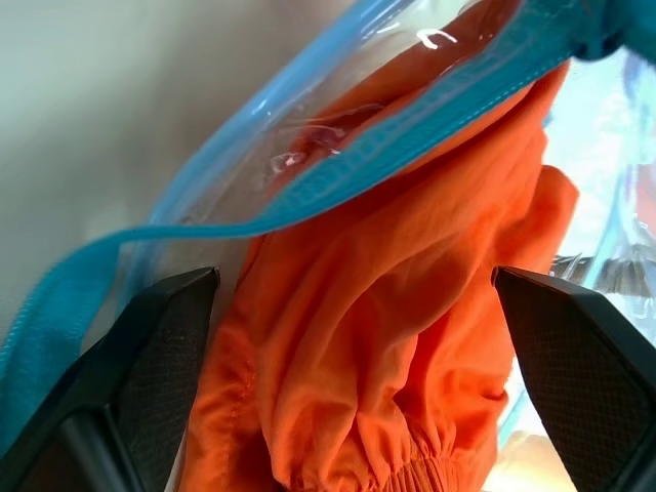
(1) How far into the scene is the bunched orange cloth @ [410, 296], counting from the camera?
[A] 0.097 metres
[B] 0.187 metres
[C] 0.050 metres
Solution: A
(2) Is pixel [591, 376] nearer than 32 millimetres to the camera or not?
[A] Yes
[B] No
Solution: B
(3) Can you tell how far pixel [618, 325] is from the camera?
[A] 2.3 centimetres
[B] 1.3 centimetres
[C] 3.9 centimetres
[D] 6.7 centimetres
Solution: D
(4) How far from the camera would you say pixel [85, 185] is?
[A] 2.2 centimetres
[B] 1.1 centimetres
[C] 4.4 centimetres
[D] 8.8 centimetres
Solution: D
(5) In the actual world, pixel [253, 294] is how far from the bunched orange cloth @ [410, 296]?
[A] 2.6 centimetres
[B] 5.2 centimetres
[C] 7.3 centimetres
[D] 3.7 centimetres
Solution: D
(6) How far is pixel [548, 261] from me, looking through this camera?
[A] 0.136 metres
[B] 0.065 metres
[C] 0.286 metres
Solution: A
